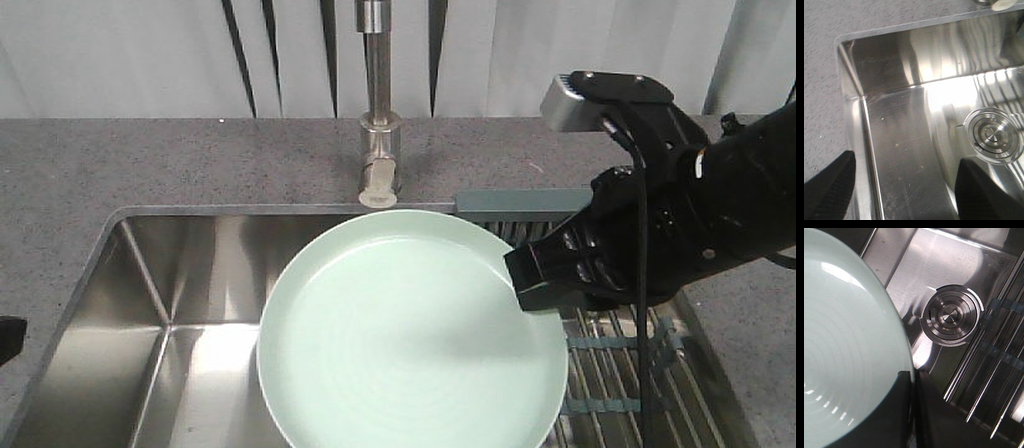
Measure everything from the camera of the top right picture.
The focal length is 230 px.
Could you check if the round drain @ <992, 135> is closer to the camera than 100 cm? Yes.
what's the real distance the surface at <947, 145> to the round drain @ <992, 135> That's roughly 11.7 cm.
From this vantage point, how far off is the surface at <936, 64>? Roughly 51.9 cm from the viewpoint.
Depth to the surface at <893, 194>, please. 47.5 cm or so.
